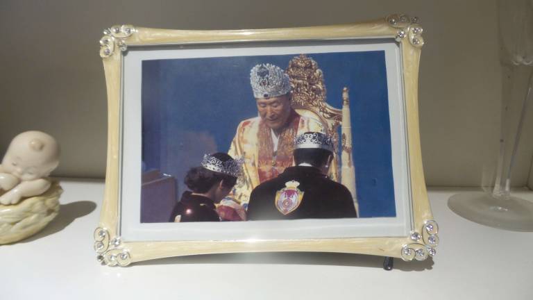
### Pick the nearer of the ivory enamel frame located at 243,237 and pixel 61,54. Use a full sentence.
Out of the ivory enamel frame located at 243,237 and pixel 61,54, closest to the camera is the ivory enamel frame located at 243,237.

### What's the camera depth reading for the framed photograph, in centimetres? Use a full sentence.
The framed photograph has a depth from the camera of 32.7 centimeters.

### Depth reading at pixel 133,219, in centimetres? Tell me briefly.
The photo places pixel 133,219 at a depth of 31.8 centimeters.

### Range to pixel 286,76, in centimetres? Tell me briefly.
Pixel 286,76 sits 32.5 centimeters from the camera.

